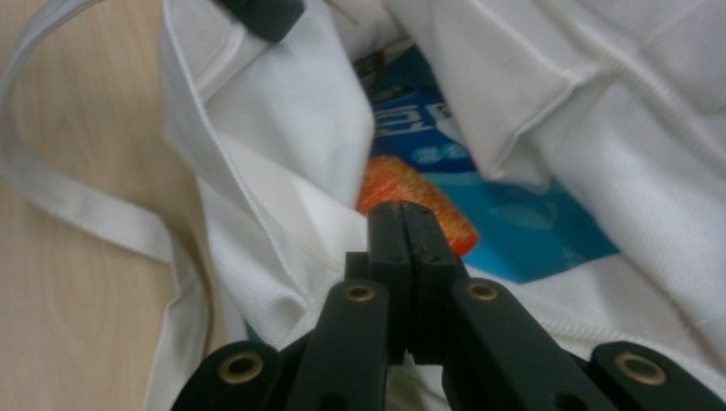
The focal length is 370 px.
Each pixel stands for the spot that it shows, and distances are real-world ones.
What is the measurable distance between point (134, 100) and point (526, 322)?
0.325 meters

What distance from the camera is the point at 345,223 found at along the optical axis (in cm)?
11.3

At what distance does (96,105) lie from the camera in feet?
0.927

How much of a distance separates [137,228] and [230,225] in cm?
15.0

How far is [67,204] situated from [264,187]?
18.8 cm

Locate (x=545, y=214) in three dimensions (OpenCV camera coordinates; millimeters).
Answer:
(79, 4, 160)

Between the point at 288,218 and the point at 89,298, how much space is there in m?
0.166

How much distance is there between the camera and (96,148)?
0.857 feet

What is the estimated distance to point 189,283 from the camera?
21.5cm

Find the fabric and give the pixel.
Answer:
(329, 233)

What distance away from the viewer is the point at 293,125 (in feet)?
0.531

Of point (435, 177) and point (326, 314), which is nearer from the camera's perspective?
point (326, 314)

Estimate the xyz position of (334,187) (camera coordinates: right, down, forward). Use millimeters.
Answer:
(-11, -7, 147)

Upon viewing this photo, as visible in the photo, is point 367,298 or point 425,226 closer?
point 367,298

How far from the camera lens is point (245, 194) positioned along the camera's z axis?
0.341 feet

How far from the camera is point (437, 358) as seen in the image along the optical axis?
0.248 feet

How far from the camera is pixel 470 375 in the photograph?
0.061m

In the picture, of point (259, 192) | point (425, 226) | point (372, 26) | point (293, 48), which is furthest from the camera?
point (372, 26)
